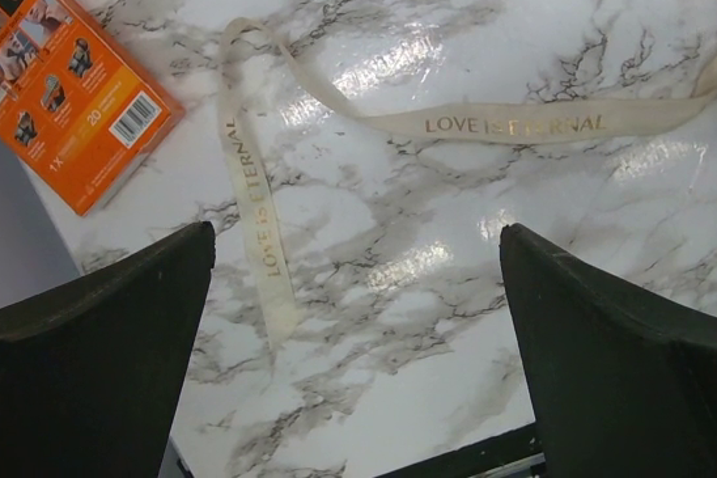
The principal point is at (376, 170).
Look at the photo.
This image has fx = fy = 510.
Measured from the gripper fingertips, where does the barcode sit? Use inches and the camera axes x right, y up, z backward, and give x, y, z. (-5.6, 2.2, -6.8)
